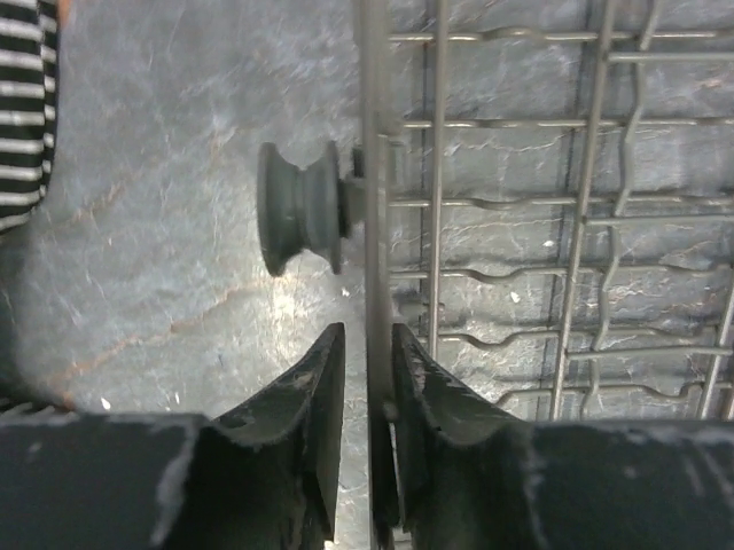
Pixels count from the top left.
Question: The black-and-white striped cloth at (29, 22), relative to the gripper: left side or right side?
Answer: left

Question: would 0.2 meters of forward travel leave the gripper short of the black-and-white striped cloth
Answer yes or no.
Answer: no

